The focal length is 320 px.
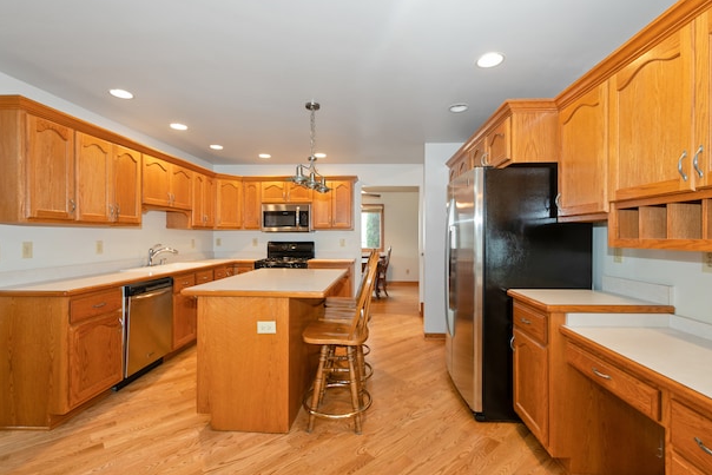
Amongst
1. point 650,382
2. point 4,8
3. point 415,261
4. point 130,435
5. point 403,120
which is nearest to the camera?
point 650,382

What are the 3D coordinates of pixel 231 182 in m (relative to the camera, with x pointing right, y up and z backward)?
(-1.82, 0.81, -4.72)

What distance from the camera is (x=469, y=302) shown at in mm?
2240

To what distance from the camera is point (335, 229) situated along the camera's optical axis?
486 centimetres

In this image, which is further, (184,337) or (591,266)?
(184,337)

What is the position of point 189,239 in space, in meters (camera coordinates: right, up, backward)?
(-2.29, -0.03, -4.43)

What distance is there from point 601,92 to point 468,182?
2.78 ft

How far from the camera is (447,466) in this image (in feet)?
5.86

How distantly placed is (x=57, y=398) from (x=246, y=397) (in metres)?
1.23

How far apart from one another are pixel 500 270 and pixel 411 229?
5.97m

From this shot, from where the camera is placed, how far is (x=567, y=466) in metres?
1.70

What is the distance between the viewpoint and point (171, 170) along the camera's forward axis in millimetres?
3613

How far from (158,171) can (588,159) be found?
3.74m

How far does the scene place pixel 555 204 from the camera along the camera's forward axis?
6.85ft

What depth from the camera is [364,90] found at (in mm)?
2443

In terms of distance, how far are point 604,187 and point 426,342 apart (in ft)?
8.60

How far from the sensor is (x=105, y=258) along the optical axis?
3.04 m

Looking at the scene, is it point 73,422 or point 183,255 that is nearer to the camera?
point 73,422

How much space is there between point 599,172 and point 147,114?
3551 mm

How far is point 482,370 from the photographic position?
2159 mm

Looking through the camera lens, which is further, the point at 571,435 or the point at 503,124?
the point at 503,124

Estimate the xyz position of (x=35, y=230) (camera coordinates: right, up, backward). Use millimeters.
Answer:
(-2407, 53, -2423)

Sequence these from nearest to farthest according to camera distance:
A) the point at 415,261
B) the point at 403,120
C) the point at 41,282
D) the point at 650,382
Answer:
1. the point at 650,382
2. the point at 41,282
3. the point at 403,120
4. the point at 415,261
